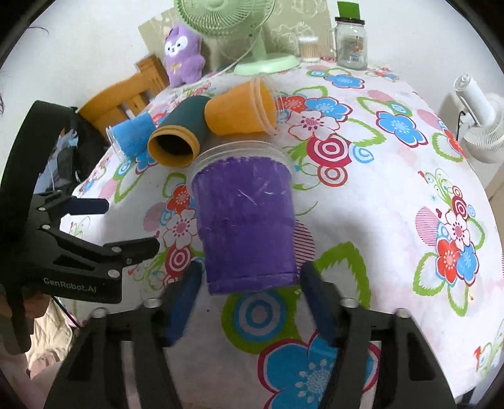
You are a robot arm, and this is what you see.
> In the real world, how wide is the purple cup?
A: 17.3 cm
B: 10.0 cm
C: 5.8 cm
C: 5.8 cm
> How far is the purple cup from me, looking through this camera?
A: 5.1 cm
B: 10.2 cm
B: 10.2 cm
